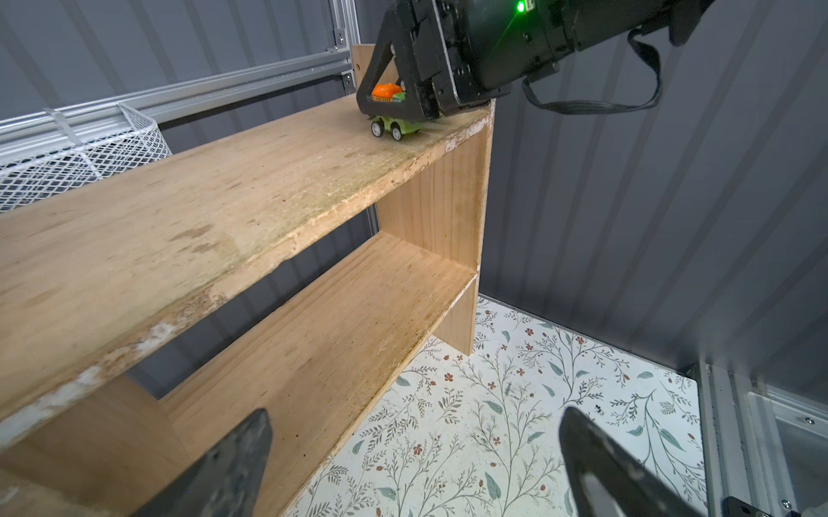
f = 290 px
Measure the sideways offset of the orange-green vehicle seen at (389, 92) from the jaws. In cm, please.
1.8 left

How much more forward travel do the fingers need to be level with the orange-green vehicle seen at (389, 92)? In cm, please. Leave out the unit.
22.0

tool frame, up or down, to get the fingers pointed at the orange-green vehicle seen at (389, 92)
up

